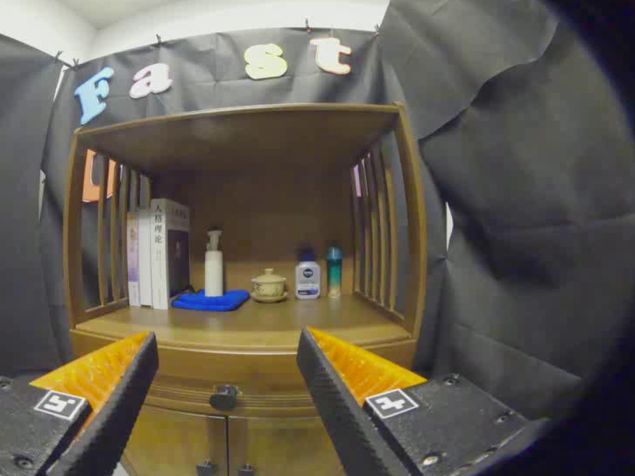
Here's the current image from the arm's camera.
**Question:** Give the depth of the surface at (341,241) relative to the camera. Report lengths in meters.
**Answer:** approximately 0.865 m

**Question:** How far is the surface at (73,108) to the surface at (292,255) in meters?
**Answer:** approximately 1.488 m

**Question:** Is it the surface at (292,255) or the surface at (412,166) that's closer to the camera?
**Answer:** the surface at (412,166)

